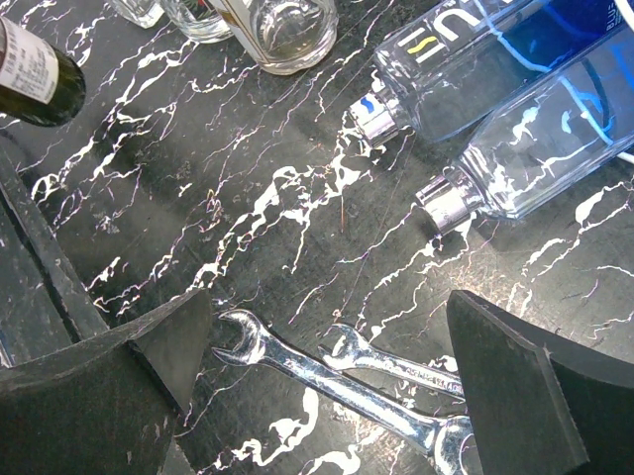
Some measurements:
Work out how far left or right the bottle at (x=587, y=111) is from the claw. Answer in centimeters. 14.3 cm to the right
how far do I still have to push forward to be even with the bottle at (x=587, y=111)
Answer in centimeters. approx. 12.2 cm
